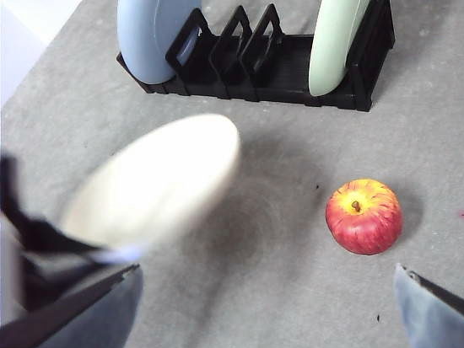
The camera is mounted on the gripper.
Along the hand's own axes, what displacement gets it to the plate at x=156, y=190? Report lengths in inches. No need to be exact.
You'd move 5 in left, 3 in down and 11 in forward.

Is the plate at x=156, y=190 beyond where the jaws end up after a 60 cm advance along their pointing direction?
no

